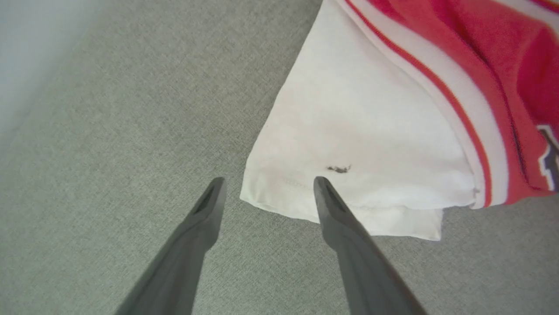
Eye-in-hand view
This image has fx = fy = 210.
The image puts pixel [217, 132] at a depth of 150 millimetres.
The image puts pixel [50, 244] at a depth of 171 millimetres.
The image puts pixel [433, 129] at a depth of 115 millimetres.
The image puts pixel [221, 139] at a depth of 149 millimetres.
